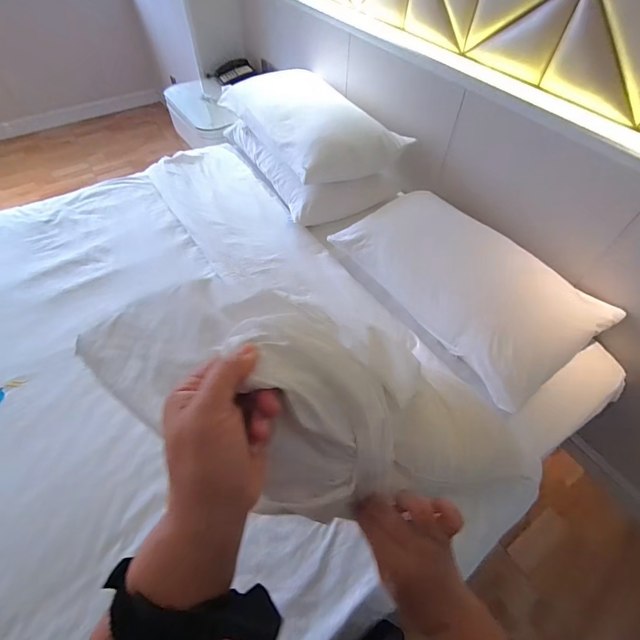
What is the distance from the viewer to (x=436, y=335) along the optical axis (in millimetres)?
1050

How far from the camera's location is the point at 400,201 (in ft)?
4.042

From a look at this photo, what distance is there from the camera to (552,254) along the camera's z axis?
116.3cm

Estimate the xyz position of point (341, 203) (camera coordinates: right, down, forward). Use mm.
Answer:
(84, -442, 1345)

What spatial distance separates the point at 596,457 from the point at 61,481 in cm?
169.1

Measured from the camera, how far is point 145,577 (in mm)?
205

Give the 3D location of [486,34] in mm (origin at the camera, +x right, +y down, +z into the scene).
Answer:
(527, -905, 1120)

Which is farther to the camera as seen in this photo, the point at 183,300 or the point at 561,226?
the point at 561,226

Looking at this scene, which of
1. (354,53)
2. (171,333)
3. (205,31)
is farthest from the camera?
(205,31)

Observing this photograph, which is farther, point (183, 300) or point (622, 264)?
point (622, 264)

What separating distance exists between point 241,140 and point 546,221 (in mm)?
1283

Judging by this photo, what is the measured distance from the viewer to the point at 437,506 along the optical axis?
347 mm

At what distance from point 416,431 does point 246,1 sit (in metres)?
2.506

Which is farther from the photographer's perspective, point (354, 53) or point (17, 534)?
point (354, 53)

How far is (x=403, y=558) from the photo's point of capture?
321 millimetres

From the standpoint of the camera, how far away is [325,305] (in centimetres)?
108.9

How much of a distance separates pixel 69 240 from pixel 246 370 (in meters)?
1.414

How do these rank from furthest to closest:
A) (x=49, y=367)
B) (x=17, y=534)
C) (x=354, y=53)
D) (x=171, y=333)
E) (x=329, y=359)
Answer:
(x=354, y=53) → (x=49, y=367) → (x=17, y=534) → (x=171, y=333) → (x=329, y=359)

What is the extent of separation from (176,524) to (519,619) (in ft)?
4.823

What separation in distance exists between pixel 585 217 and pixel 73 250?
1687mm

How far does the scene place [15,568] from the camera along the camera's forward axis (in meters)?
0.715

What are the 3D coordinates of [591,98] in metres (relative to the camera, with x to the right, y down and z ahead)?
(0.749, -0.611, 0.978)

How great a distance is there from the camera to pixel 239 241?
4.247 feet
